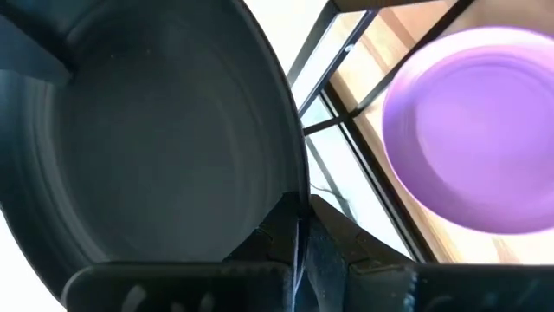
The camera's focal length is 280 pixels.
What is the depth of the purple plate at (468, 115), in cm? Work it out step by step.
Physical span ≈ 19.5 cm
Opposite edges: (468, 30), (468, 227)
Span in the image = 227 - 30 = 197 px
Distance from the camera = focal length * physical span / span in the image = 280 * 19.5 / 197 = 27.7 cm
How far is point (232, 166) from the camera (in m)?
0.132
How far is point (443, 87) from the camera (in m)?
0.294
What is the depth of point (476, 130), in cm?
28.0
